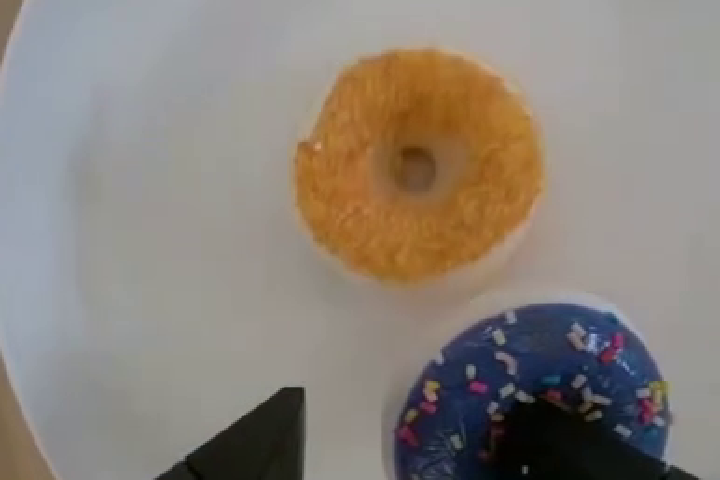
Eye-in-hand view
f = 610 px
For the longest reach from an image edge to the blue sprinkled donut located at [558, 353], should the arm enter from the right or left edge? Left.
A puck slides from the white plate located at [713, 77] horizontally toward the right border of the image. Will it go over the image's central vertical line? No.
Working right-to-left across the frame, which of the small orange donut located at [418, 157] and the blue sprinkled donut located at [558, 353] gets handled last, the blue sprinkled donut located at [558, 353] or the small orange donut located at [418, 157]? The small orange donut.
